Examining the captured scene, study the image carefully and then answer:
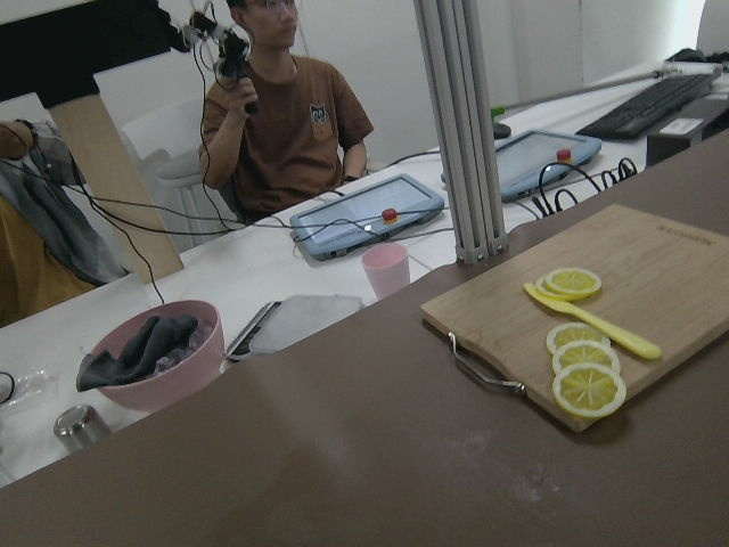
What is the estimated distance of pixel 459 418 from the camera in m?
0.493

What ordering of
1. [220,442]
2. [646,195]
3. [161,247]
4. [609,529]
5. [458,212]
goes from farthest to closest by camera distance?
[161,247] > [646,195] > [458,212] > [220,442] > [609,529]

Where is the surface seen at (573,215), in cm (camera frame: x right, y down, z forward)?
(29.5, -8.6, 75.1)

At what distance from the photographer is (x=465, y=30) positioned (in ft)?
1.865

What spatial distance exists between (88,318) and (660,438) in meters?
1.021

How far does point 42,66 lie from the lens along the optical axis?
927 mm

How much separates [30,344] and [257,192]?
0.811 metres

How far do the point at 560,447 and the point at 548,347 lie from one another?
104mm

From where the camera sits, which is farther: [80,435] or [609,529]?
[80,435]

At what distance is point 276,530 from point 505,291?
13.77 inches

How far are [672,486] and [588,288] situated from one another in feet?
0.744

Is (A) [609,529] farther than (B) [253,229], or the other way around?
(B) [253,229]

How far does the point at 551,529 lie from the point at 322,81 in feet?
4.833

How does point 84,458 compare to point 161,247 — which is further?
point 161,247

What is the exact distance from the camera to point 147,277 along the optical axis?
112.5cm

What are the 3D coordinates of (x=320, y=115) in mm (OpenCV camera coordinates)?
(-135, -491, 1618)

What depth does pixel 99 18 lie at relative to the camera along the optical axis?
938 millimetres

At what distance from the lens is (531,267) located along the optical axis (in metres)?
0.641

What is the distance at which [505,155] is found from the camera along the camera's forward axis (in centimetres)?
121.7

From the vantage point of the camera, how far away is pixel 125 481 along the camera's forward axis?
52.5 centimetres

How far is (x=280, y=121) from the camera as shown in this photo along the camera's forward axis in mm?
1572

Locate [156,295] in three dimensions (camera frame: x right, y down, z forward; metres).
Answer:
(-0.427, 0.039, 1.085)

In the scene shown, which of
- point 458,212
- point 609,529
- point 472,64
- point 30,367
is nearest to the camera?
point 609,529
